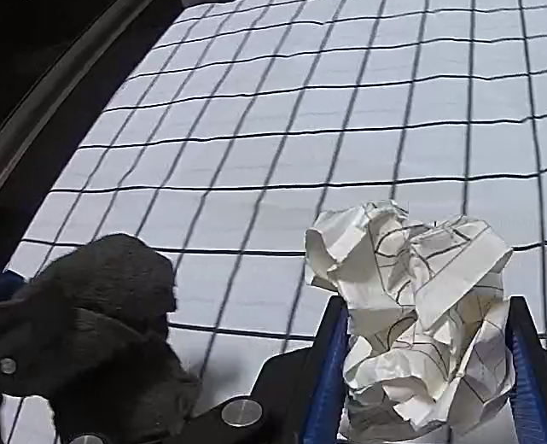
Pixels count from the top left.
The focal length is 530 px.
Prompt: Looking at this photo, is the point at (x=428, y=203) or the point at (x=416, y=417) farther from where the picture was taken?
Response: point at (x=428, y=203)

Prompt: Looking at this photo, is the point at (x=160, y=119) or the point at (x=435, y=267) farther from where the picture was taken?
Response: point at (x=160, y=119)

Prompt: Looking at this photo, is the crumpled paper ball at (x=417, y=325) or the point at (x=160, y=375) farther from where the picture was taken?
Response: point at (x=160, y=375)

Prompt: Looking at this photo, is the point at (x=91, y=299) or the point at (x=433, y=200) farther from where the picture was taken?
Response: point at (x=433, y=200)

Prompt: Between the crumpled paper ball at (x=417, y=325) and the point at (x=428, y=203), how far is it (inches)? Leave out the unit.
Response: 6.7

